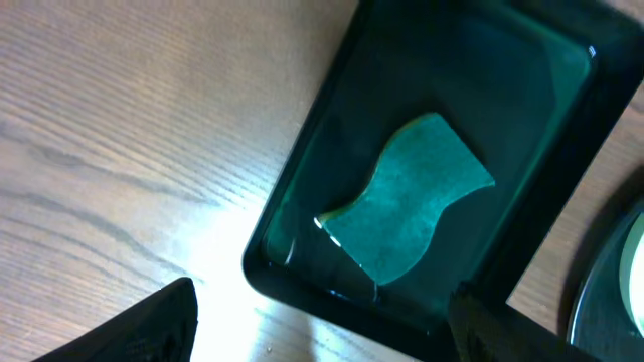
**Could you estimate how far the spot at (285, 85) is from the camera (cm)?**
24.5 centimeters

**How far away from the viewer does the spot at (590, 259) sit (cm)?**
27.8 centimeters

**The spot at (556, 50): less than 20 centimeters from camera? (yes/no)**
no

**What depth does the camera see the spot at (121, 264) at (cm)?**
26.4 centimeters

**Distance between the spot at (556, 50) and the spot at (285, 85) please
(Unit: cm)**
20.7 centimeters

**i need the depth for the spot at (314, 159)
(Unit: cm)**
25.3 centimeters

